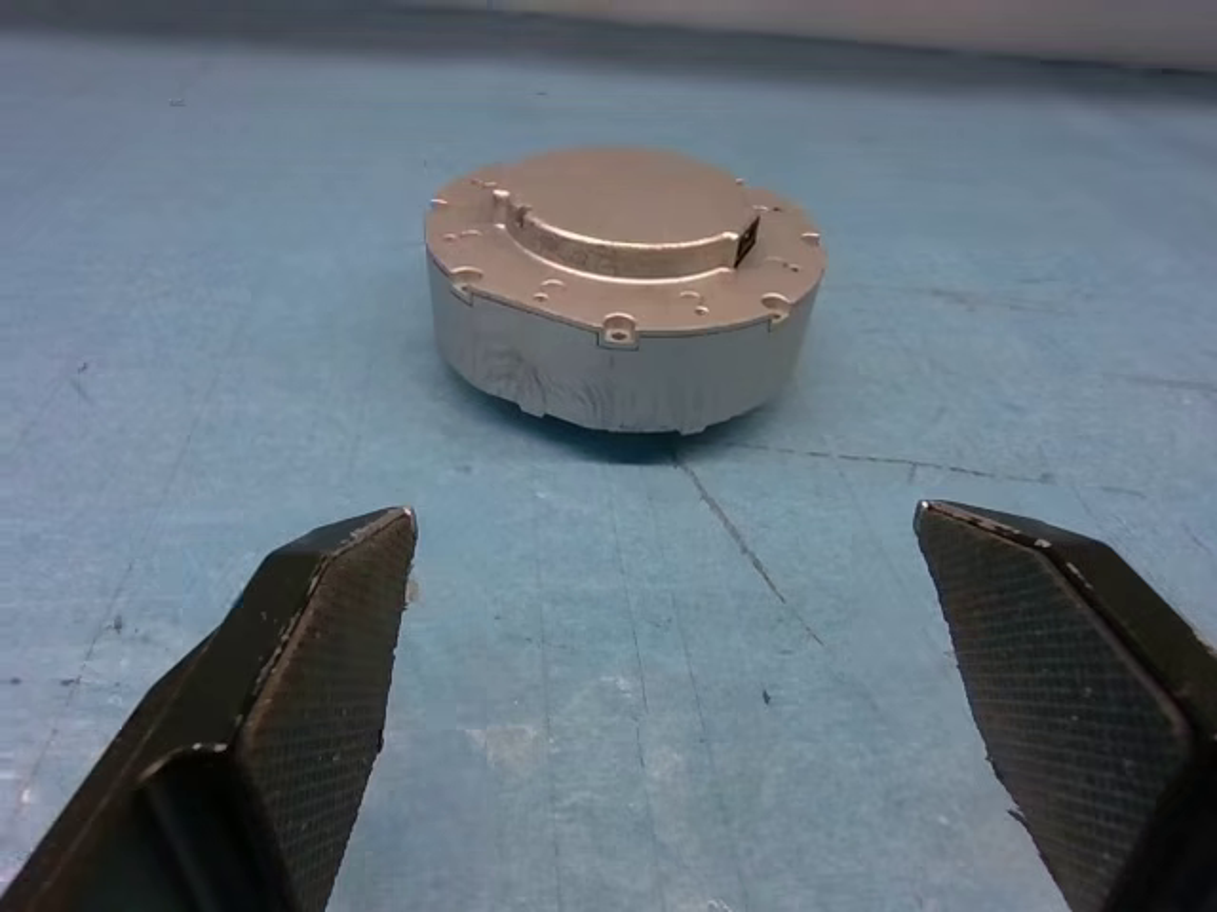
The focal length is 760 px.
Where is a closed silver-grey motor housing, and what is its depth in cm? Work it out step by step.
Position in the image: (624, 295)
Endpoints: (430, 284), (814, 296)
Apparent span = sqrt((814 - 430)**2 + (296 - 284)**2) = 384 px
Actual span ~ 10.9 cm
Distance = focal length * actual span / apparent span = 760 * 10.9 / 384 = 21.6 cm
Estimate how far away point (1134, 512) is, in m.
0.226
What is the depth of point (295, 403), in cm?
23.3
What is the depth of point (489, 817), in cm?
15.1
